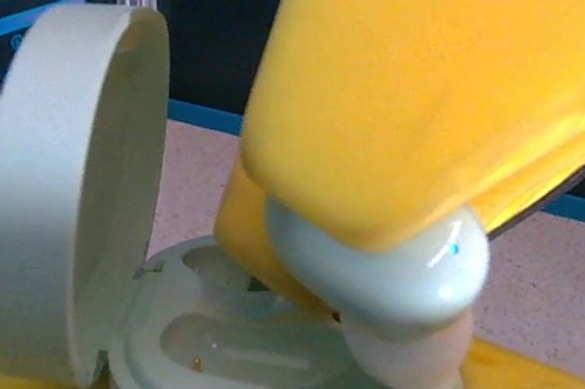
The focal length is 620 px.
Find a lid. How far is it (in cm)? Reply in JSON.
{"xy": [71, 174], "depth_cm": 4.6}
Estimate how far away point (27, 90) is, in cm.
4.8
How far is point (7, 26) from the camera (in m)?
0.667
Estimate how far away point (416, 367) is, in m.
0.055
